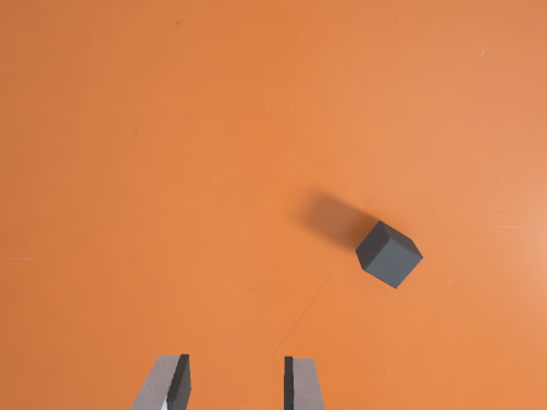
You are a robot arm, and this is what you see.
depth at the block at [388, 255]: 8.7 inches
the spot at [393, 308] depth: 10.3 inches
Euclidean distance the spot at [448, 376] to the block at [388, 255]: 4.6 inches
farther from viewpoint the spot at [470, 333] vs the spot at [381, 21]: The spot at [470, 333]
